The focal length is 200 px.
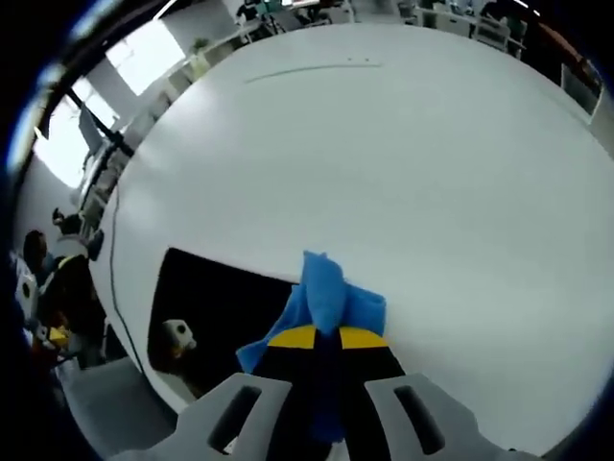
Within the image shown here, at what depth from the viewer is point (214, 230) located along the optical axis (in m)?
0.189

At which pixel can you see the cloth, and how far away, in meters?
[327,288], 0.112 meters

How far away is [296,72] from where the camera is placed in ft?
0.968

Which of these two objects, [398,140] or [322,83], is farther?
[322,83]

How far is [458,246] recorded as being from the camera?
12.9 cm

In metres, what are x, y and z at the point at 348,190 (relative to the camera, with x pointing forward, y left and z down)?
(0.168, -0.026, -0.038)

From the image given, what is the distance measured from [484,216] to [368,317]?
132mm

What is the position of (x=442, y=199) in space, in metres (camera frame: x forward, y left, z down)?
(0.145, -0.105, -0.030)

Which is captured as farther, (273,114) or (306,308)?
(273,114)

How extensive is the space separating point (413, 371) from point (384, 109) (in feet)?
0.865

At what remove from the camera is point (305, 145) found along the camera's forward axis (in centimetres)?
20.1

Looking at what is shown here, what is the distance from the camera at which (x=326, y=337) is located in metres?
0.096

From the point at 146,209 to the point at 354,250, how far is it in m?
0.342

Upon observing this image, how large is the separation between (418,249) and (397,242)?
0.017 m

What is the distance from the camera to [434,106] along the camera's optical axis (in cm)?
18.7

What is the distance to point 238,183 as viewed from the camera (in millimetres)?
204

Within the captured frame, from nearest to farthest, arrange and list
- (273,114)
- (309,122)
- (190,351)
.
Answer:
(190,351) → (309,122) → (273,114)

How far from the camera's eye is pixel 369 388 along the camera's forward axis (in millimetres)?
53
